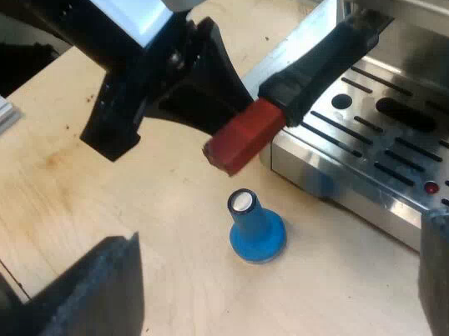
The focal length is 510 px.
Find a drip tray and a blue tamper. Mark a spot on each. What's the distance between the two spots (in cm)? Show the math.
Drip tray: pixel (386, 146), depth ≈ 43.0 cm
Blue tamper: pixel (258, 229), depth ≈ 42.9 cm
Difference across the image ≈ 12.9 cm
Depth difference = 43.0 - 42.9 = 0.1 cm
Total distance = sqrt(difference across the image^2 + depth difference^2) = sqrt(12.9^2 + 0.1^2) = 12.9 cm
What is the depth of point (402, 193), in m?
0.401
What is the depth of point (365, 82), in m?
0.476
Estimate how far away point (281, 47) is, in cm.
53.6
